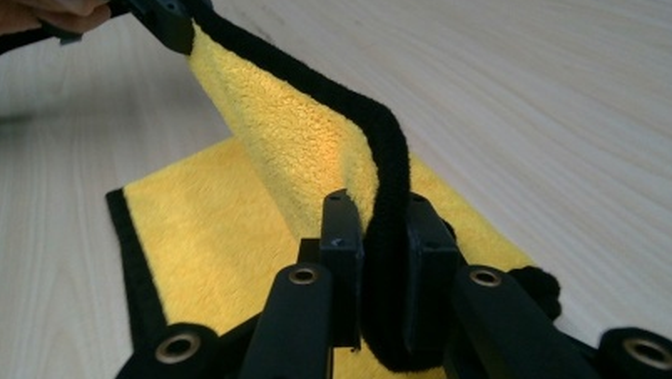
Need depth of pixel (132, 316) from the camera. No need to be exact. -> 18 cm
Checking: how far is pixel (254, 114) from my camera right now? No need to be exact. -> 13 cm
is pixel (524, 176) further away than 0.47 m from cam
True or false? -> False
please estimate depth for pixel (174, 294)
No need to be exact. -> 18 cm
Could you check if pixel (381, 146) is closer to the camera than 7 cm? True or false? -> False
